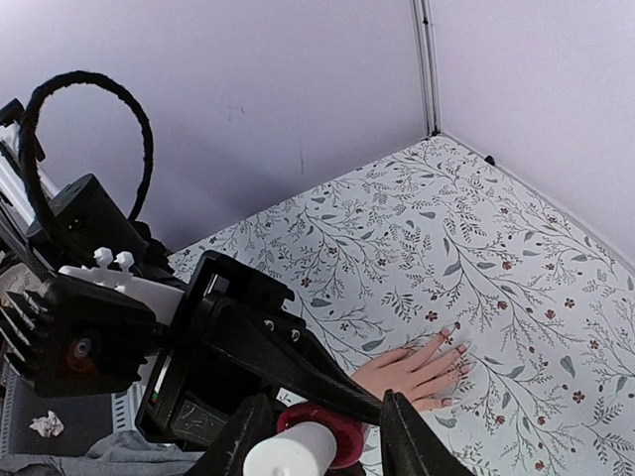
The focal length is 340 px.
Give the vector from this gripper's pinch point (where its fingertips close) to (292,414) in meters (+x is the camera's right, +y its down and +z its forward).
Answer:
(-0.011, 0.010, 0.013)

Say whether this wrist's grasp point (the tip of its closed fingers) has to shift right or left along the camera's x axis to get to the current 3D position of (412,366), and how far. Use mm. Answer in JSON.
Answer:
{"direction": "right", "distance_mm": 111}

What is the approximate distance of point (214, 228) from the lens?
2.500ft

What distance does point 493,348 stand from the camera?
0.38 m

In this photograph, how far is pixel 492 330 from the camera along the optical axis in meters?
0.40

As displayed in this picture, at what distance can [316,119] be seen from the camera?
2.304 ft

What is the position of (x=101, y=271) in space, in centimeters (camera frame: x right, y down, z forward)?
(-7.9, 1.3, 10.5)

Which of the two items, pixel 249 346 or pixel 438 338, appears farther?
pixel 438 338

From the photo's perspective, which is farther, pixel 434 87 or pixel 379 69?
pixel 434 87

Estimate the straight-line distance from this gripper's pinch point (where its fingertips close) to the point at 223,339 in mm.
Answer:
53

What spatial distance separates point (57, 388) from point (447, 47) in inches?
31.29

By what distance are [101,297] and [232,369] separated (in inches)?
3.04

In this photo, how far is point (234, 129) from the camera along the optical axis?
0.65 metres

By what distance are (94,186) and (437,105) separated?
793 millimetres

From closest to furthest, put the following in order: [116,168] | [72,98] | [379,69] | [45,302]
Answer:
[45,302] < [72,98] < [116,168] < [379,69]

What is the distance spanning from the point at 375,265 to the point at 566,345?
317 millimetres

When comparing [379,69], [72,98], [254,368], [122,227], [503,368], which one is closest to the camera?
[254,368]

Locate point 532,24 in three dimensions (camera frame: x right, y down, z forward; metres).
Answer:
(0.346, -0.344, 0.398)

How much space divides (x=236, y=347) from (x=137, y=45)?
23.37 inches

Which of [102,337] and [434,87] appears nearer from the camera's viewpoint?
[102,337]

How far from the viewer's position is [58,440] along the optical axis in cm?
39.6

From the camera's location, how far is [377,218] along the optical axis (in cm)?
61.1

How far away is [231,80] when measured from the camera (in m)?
0.59

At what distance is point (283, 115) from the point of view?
671 millimetres

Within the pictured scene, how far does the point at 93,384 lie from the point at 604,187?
0.64 m

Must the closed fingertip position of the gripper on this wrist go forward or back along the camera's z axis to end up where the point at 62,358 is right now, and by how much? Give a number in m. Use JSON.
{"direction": "back", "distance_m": 0.021}

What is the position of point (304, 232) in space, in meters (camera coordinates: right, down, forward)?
(-0.028, -0.007, 0.632)
